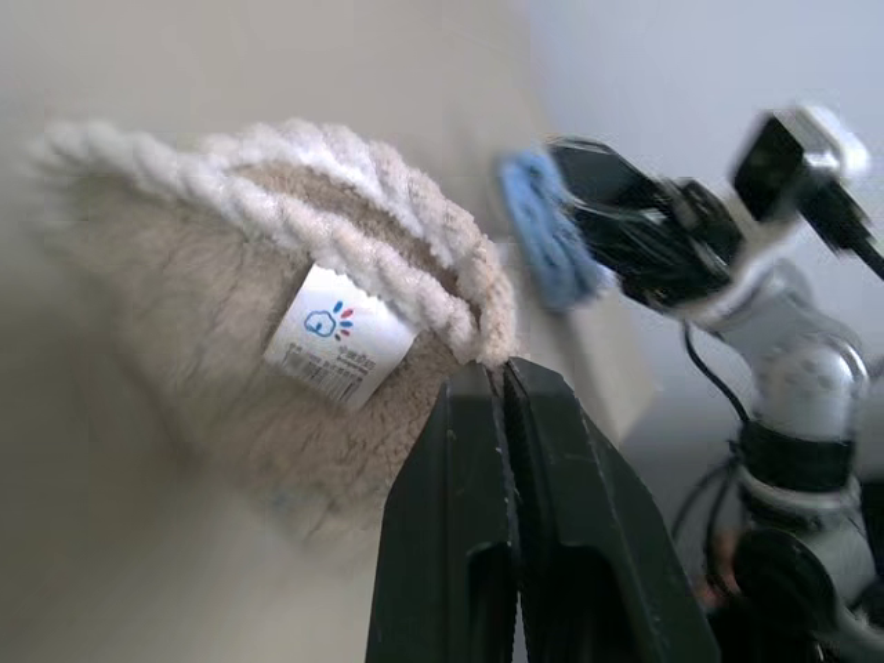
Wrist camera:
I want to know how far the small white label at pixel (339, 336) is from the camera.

Maybe 12 cm.

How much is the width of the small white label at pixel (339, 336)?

About 3 cm.

